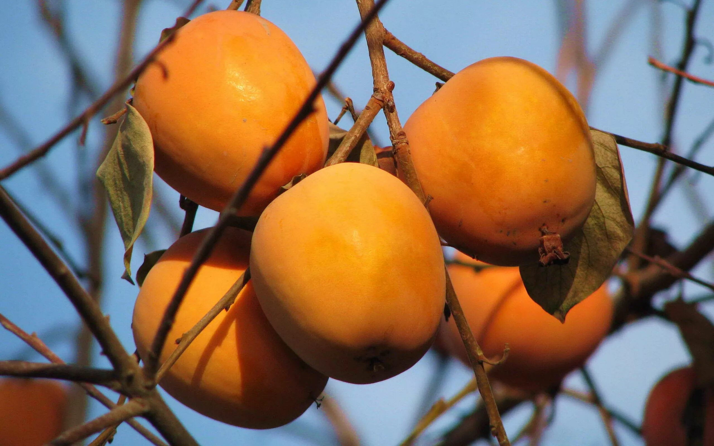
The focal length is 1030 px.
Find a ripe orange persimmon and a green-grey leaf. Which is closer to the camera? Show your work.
Ripe orange persimmon: at (351, 272), depth ≈ 30.6 cm
Green-grey leaf: at (588, 239), depth ≈ 40.0 cm
Comparison: 30.6 < 40.0
Closer to the camera: ripe orange persimmon
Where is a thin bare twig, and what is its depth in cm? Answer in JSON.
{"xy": [205, 322], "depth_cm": 31.6}
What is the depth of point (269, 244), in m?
0.318
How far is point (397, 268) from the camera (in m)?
0.310
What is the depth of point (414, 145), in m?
0.359
